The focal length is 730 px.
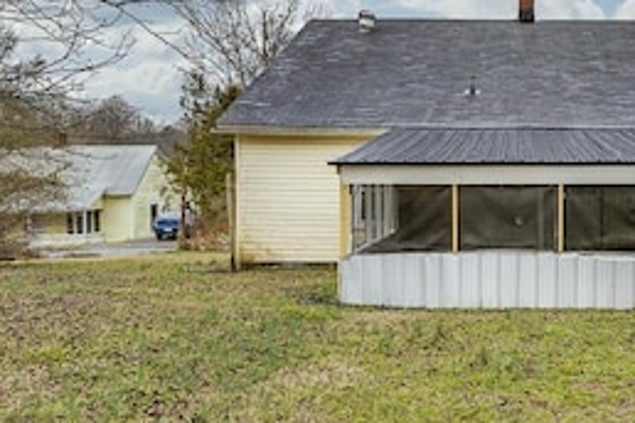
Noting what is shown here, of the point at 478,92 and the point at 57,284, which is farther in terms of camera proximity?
the point at 478,92

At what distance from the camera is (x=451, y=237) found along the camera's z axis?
10479mm

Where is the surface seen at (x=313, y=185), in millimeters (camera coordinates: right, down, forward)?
(29, -537, 15198)

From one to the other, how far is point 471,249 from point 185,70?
18260mm

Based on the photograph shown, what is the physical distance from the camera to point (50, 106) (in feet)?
36.0

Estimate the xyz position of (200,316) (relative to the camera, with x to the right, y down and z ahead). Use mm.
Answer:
(-1252, 1200, 9226)

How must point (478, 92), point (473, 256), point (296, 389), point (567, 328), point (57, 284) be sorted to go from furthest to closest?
point (478, 92) > point (57, 284) > point (473, 256) > point (567, 328) > point (296, 389)

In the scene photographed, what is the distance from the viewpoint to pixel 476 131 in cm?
1286

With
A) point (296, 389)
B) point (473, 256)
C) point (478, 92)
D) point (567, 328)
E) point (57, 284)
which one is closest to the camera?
point (296, 389)

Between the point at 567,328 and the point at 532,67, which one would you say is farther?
the point at 532,67

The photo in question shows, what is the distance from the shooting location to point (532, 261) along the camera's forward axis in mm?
9933

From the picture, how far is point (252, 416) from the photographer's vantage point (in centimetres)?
555

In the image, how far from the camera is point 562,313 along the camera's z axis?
9.39 m

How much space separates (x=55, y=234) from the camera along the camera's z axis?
3791cm

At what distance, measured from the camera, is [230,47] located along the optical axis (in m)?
29.1

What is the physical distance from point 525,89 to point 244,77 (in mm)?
15797

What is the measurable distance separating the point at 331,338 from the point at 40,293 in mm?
4249

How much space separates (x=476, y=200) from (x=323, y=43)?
8.57 meters

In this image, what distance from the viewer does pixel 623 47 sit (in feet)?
53.5

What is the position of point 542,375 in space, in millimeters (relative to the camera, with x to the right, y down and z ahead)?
(2019, 1477, 6384)

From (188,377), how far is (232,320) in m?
2.50

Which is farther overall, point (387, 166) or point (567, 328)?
point (387, 166)

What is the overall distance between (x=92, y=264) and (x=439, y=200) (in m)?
9.69
